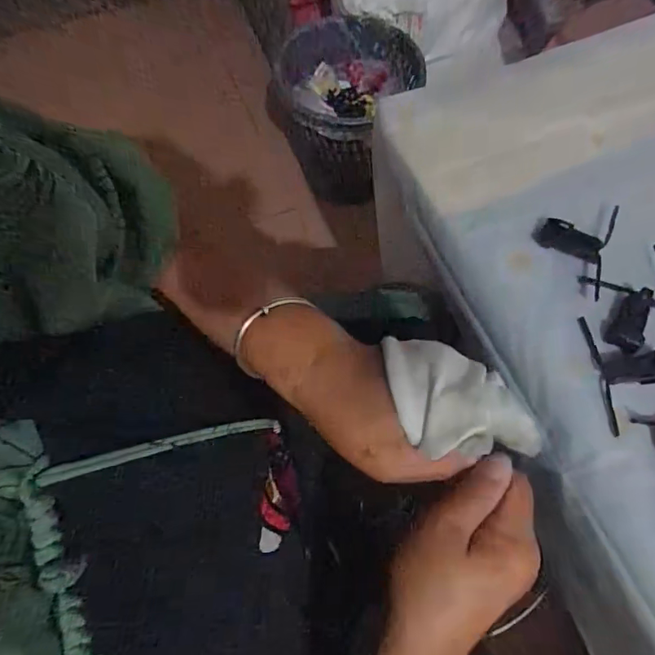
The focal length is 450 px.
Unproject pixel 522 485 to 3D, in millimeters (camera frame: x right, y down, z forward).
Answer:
(106, 86, 239)

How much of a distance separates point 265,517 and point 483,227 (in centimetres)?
26.9

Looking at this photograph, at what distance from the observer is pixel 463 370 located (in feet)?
0.773

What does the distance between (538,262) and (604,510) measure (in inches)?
7.08

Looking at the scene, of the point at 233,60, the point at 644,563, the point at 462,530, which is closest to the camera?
the point at 462,530

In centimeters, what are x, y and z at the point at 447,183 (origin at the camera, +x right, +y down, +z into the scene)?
(10.5, -12.5, 39.0)

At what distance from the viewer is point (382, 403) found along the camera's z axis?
9.11 inches

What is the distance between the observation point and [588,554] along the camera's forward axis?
0.316 meters

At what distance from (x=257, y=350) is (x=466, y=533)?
15.1 centimetres

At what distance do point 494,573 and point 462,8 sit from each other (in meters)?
0.965

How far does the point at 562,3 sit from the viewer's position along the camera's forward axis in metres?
1.159

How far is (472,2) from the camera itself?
836mm

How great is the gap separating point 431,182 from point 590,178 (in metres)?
0.130

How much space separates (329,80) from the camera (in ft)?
3.035

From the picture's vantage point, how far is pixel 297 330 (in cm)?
27.5

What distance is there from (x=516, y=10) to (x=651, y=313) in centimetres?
124.1

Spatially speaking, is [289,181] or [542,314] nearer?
[542,314]

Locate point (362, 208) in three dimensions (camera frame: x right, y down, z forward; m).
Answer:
(0.077, -0.249, 0.952)

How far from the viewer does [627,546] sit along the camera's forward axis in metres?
0.275

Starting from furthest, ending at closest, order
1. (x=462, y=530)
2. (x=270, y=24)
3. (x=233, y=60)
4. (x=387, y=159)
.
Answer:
(x=270, y=24) → (x=233, y=60) → (x=387, y=159) → (x=462, y=530)

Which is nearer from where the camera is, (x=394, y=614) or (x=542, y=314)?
(x=394, y=614)

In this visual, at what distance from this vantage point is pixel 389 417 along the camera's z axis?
22.9 centimetres

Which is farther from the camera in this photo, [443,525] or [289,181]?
[289,181]
